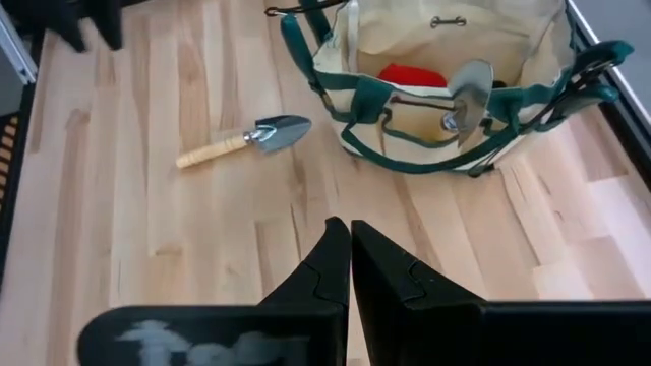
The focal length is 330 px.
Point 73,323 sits 14.3 inches from the camera.
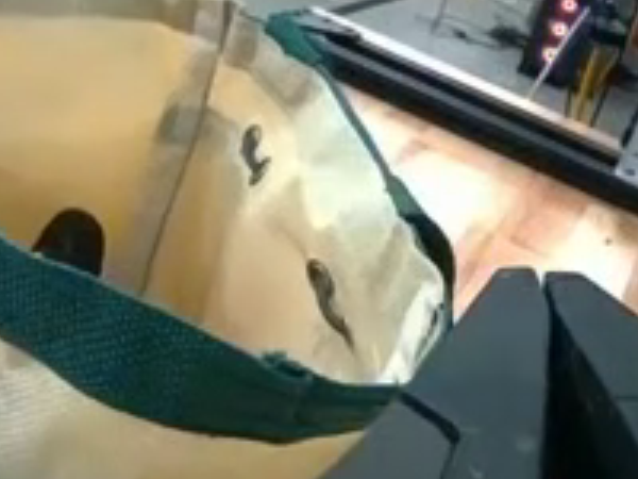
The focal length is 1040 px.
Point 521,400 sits 3.0 inches from the camera.
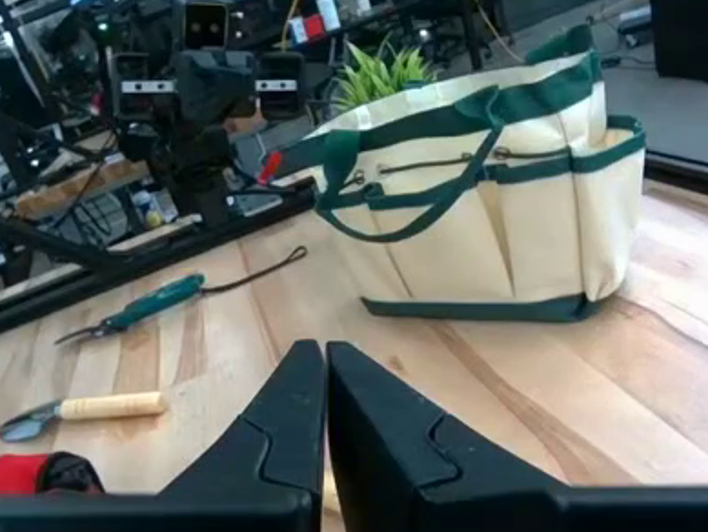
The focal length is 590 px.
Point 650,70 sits 143.8 inches from the camera.
